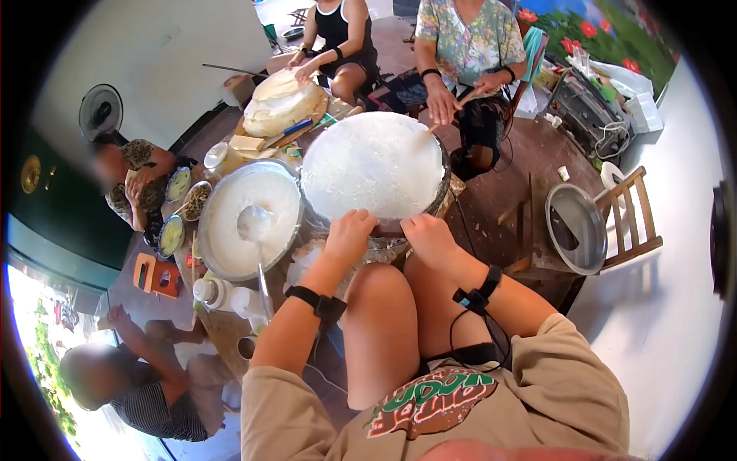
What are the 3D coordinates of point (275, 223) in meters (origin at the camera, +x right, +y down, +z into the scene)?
(-0.267, -0.046, 0.621)

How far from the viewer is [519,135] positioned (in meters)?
1.24

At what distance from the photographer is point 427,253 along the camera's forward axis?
0.39 meters

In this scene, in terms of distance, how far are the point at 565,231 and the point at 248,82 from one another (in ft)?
7.88

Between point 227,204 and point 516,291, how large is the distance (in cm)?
80.4

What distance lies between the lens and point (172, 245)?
2.221 feet

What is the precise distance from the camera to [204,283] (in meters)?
0.45

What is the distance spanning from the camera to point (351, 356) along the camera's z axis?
42.3 centimetres

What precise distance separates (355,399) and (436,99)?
0.78 meters

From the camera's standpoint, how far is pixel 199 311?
0.63 metres

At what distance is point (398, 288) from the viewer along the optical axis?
1.347ft

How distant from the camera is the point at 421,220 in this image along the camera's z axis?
402 millimetres

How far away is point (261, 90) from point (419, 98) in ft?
2.42

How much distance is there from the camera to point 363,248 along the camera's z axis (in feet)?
1.36

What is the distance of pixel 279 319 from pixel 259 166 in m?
0.54

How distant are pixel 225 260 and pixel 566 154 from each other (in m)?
1.97

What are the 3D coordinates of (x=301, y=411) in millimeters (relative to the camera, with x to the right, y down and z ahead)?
(-85, 209, 225)

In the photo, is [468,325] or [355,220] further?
[468,325]

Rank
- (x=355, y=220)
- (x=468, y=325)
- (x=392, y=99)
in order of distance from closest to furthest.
(x=355, y=220) < (x=468, y=325) < (x=392, y=99)

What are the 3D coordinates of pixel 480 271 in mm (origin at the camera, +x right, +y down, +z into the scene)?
(180, 51, 357)

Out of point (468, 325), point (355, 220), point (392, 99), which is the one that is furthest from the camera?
point (392, 99)

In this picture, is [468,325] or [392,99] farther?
[392,99]
